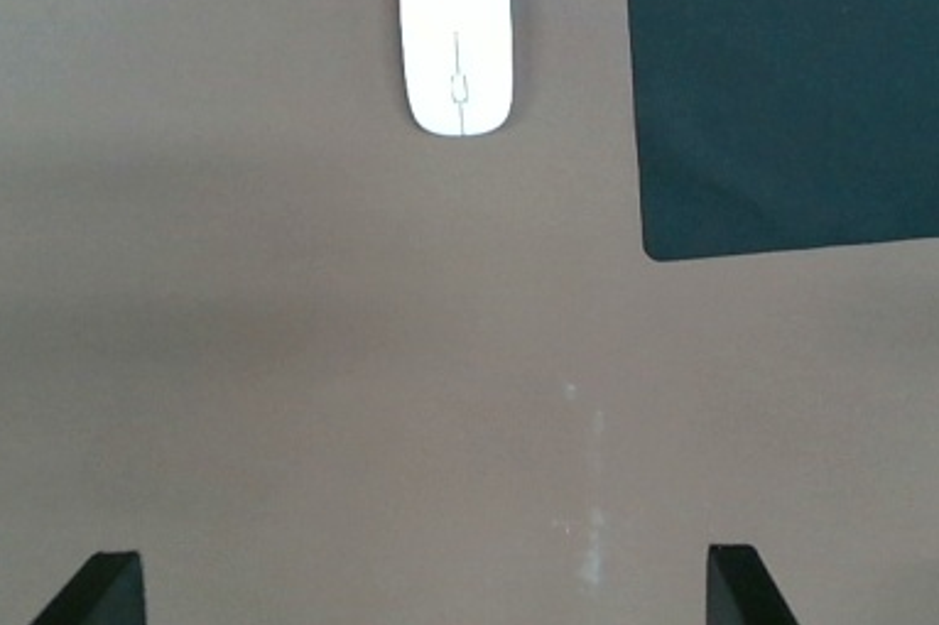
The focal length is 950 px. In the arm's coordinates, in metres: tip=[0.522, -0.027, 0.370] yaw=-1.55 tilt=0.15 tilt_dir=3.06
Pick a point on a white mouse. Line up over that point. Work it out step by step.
White mouse: pixel (459, 47)
Where the gripper would land: (482, 158)
Gap right in the picture: about -0.011 m
Gap up in the picture: about 0.062 m
Picture right, in the arm's axes = (cos(yaw), sin(yaw)) = (cos(-1.55), sin(-1.55)) = (0.021, -1.000)
Picture up, in the arm's axes = (-sin(yaw), cos(yaw)) = (1.000, 0.021)
Move = gap right * picture right + gap up * picture up = -0.011 * (0.021, -1.000) + 0.062 * (1.000, 0.021) = (0.062, 0.012) m
Target = tip + move = (0.522, -0.027) + (0.062, 0.012) = (0.584, -0.015) m
Length of the move = sqrt(0.062^2 + 0.012^2) = 0.063 m
Lined up before the move (within 0.02 m)? 0.063 >= 0.02, so no
